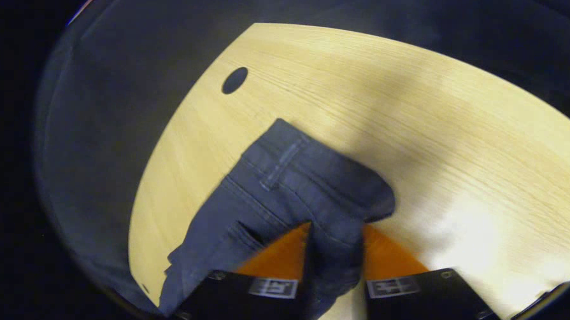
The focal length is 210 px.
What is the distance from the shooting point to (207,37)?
1.003 feet

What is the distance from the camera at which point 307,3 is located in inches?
11.74

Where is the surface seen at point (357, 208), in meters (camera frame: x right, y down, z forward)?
(0.048, 0.039, 0.129)

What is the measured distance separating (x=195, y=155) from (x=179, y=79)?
0.20 meters

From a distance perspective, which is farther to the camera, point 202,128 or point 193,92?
point 193,92

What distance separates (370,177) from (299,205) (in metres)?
0.06

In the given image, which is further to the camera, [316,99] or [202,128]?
[202,128]

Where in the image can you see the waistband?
(297,187)

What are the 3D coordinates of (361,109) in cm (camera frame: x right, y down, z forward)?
(6.1, -4.6, 15.1)

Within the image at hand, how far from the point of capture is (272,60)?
0.24 m

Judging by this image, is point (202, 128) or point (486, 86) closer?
point (486, 86)

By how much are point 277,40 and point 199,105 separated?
17.4 cm

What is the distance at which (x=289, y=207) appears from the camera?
158mm

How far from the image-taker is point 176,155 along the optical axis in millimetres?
308

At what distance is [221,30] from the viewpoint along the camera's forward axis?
12.14 inches

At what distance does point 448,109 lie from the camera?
0.11m

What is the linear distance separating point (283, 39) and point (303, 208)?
0.840 ft

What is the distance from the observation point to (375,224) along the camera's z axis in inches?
4.87
